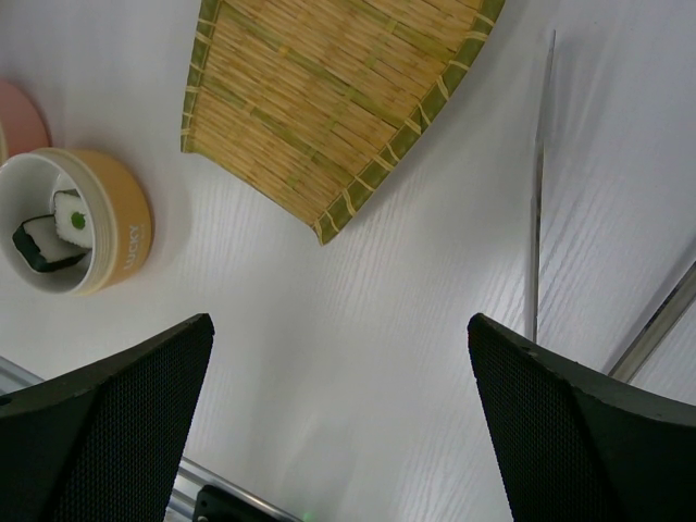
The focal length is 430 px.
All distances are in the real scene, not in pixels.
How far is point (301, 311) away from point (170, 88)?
0.20m

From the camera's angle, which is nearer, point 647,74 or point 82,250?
point 647,74

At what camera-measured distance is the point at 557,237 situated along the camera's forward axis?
0.843 feet

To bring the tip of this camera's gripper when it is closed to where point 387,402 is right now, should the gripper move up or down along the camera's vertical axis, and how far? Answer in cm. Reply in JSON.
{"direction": "down", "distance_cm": 8.5}

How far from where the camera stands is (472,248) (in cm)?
27.5

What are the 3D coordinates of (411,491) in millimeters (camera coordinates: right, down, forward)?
(50, 179, 334)

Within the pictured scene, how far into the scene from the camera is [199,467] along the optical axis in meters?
0.40

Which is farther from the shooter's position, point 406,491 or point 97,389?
point 406,491

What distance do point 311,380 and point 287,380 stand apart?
2.2 centimetres

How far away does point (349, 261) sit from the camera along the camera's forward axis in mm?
305

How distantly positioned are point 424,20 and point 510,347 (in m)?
0.21

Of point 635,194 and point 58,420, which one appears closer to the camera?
point 58,420

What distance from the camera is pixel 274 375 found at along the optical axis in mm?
350

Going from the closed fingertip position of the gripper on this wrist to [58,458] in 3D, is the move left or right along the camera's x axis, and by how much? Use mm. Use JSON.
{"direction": "left", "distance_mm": 45}

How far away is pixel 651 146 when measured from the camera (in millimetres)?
231

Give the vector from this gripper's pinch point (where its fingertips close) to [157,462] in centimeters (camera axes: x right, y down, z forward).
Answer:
(-4.4, 3.0, -4.2)

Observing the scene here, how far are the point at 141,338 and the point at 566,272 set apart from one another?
353mm

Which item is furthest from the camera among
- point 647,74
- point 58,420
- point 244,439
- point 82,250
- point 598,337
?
point 244,439

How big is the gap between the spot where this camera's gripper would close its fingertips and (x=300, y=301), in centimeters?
18.0

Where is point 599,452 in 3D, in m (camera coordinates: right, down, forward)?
(0.043, 0.032, 0.073)

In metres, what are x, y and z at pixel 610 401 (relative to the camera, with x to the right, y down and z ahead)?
(0.047, 0.025, 0.076)

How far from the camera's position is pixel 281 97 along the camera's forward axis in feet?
0.90

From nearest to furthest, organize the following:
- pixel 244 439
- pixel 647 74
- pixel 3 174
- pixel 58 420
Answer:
pixel 58 420 < pixel 647 74 < pixel 3 174 < pixel 244 439

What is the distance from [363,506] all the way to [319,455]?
0.06 meters

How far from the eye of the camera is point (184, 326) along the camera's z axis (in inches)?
5.04

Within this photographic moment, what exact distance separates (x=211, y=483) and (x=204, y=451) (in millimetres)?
32

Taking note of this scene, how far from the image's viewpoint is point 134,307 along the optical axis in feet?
1.25
